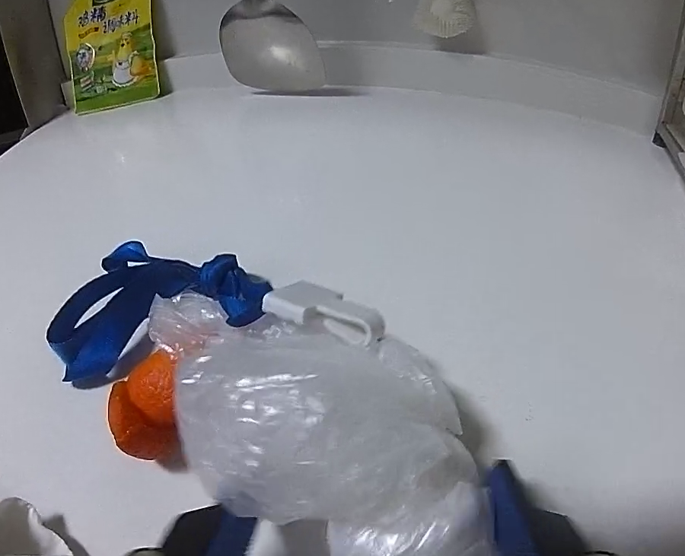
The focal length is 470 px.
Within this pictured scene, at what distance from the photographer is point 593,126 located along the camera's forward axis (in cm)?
33.8

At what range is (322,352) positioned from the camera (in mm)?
105

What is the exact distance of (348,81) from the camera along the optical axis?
407 mm

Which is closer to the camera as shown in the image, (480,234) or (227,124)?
(480,234)

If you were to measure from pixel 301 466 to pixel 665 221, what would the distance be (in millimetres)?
257

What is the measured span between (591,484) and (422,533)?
7.1cm

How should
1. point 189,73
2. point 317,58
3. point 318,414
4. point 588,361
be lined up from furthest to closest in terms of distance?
point 189,73, point 317,58, point 588,361, point 318,414

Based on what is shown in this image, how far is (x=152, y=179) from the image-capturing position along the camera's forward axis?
297 millimetres

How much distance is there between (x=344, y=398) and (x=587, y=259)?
164 millimetres

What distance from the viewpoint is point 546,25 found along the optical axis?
0.323 m

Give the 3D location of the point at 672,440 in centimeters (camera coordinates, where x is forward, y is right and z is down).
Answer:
(12.6, 11.5, 5.2)

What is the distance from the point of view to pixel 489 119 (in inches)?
13.42

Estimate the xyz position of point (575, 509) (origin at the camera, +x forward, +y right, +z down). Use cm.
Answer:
(11.4, 6.9, 6.7)

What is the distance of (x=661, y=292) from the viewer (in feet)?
0.603

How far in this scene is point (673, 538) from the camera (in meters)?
0.100

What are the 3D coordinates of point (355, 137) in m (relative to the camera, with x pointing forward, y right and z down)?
(0.316, 0.008, -0.098)

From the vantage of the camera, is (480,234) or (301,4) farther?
(301,4)

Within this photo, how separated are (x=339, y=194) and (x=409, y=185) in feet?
0.132

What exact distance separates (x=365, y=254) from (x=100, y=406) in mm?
130

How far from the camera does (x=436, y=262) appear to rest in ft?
0.671

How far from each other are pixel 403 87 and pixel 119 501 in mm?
385

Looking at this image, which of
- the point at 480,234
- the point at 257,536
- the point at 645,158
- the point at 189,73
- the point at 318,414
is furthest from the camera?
the point at 189,73
